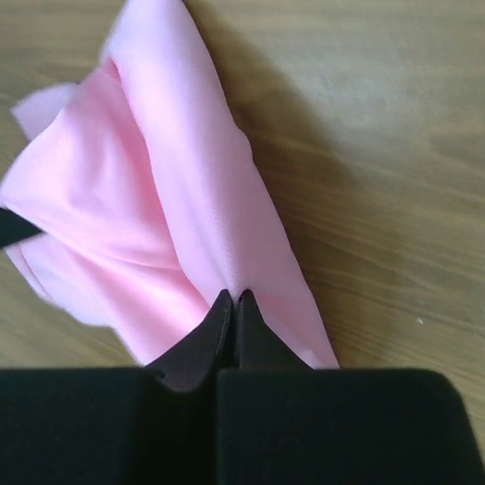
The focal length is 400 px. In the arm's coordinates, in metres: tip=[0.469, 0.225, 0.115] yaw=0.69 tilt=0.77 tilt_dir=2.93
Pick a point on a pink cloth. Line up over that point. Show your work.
Pink cloth: pixel (136, 177)
Where the gripper would land: (327, 238)
Gap right in the image ≈ -0.094 m
Gap up in the image ≈ 0.034 m
Image right, in the arm's axes = (cos(yaw), sin(yaw)) = (cos(0.69), sin(0.69)) = (0.771, 0.637)
Image up, in the arm's axes = (-sin(yaw), cos(yaw)) = (-0.637, 0.771)
Move = gap right × image right + gap up × image up = -0.094 × (0.771, 0.637) + 0.034 × (-0.637, 0.771) = (-0.094, -0.034) m
New position = tip + move = (0.469, 0.225) + (-0.094, -0.034) = (0.375, 0.191) m
Distance to move = √((-0.094)² + (-0.034)²) = 0.100 m
Lined up already (within 0.02 m)? 0.100 ≥ 0.02, so no
